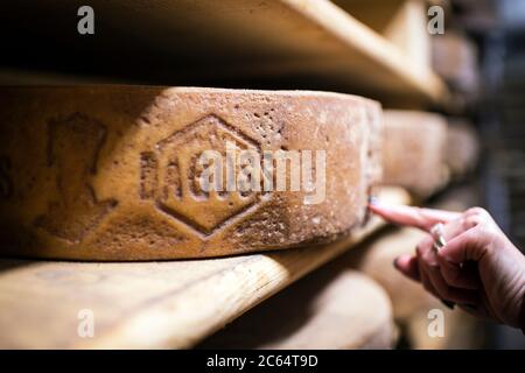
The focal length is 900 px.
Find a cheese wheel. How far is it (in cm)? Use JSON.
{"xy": [414, 152], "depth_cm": 112.0}
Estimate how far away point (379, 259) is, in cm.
115.0
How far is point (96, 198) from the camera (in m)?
0.687
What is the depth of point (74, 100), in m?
0.686
